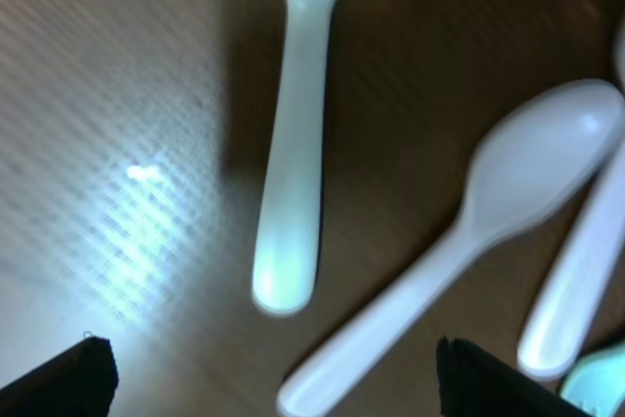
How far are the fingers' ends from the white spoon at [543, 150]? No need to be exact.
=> 4 inches.
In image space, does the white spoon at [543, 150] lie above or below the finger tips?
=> Above.
